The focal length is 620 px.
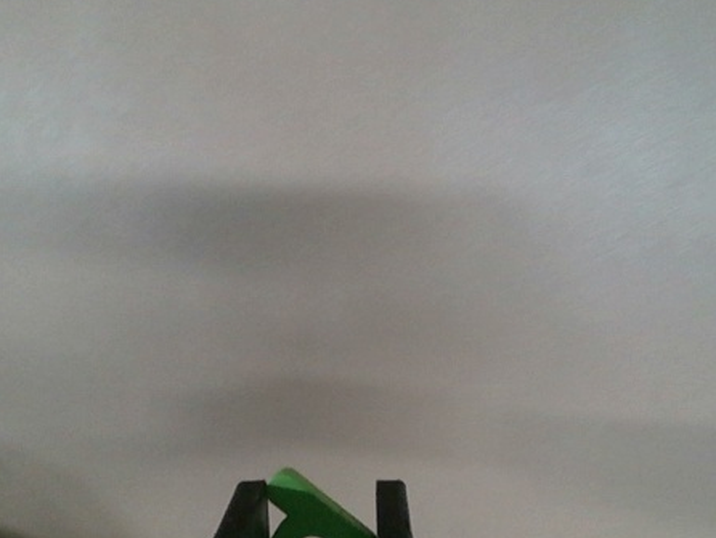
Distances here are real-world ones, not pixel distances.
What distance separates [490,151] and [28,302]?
212mm

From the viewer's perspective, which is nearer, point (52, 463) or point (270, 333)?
point (270, 333)

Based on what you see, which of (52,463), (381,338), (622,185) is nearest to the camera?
(622,185)

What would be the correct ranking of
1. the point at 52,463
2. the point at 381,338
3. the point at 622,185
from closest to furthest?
1. the point at 622,185
2. the point at 381,338
3. the point at 52,463

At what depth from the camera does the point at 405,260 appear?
250 millimetres

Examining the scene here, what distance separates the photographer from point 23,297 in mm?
279

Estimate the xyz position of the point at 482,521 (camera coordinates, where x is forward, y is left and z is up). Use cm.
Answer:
(25.7, -5.2, -10.6)

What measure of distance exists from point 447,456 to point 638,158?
0.14m

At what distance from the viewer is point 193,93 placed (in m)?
0.26

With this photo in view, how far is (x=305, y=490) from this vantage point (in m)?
0.15

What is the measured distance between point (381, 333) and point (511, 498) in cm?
8.7

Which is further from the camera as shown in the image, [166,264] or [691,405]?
[166,264]

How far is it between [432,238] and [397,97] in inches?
2.23

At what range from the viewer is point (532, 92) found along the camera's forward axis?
23.5 cm

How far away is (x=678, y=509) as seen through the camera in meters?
0.24

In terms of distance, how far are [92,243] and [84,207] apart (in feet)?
0.05

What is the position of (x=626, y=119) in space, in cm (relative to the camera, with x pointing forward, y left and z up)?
(23.1, -10.0, 5.5)

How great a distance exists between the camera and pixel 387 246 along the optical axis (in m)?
0.25

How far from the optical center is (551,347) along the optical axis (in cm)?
24.4

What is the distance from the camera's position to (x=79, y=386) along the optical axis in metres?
0.28

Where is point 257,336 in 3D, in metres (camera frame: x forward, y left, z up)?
(0.263, 0.043, -0.029)

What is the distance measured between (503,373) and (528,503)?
5.6 cm
